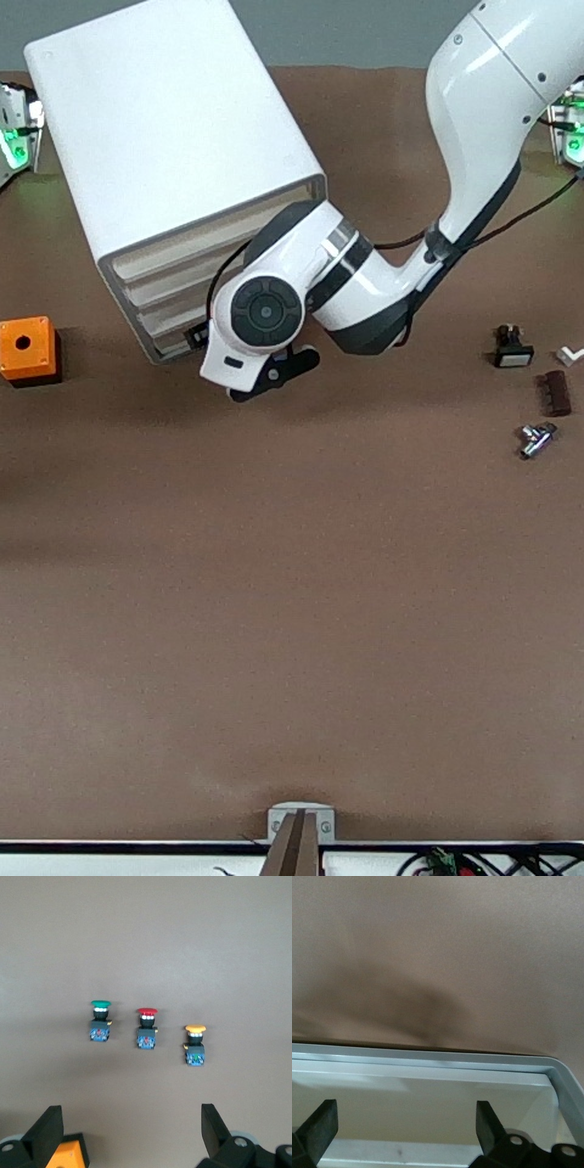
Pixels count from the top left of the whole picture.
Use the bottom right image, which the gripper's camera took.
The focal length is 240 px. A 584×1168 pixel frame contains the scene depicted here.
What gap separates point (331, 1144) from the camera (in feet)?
0.447

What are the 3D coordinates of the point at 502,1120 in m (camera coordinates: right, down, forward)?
(0.065, 0.101, 0.244)

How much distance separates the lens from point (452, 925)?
0.145 metres

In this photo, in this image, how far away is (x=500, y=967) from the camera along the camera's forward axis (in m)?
0.162

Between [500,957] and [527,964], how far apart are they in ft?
0.063

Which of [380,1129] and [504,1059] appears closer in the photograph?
[504,1059]

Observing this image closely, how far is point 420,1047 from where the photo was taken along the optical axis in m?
0.207

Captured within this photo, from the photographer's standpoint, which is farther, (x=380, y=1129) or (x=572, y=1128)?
(x=380, y=1129)

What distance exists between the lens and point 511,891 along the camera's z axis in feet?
0.439

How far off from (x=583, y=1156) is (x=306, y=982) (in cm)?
18.9

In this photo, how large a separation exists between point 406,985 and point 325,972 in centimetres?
5.8

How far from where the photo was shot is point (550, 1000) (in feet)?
0.583

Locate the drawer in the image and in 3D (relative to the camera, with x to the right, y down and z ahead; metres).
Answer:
[408,1058], at (-0.025, 0.030, 0.192)

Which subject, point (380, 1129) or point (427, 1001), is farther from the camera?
point (380, 1129)

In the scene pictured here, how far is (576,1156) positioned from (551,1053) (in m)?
0.125

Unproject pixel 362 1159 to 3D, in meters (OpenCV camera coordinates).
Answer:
(-0.043, 0.079, 0.132)

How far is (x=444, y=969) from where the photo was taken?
0.162 m

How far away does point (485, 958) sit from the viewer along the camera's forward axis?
0.518 ft
